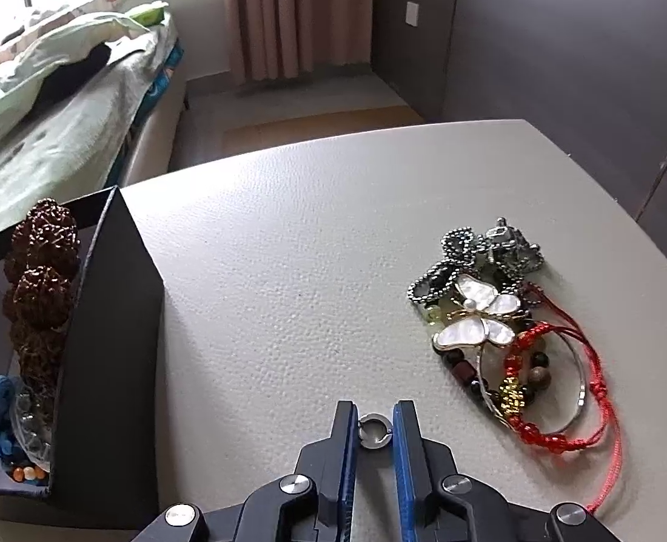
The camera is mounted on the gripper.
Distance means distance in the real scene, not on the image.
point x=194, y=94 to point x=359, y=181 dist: 1.596 meters
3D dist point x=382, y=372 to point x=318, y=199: 0.106 meters
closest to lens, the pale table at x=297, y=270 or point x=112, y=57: The pale table at x=297, y=270
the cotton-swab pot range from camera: Can't see any cotton-swab pot
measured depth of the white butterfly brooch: 0.134 meters
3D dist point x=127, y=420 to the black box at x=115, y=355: 0.022 meters
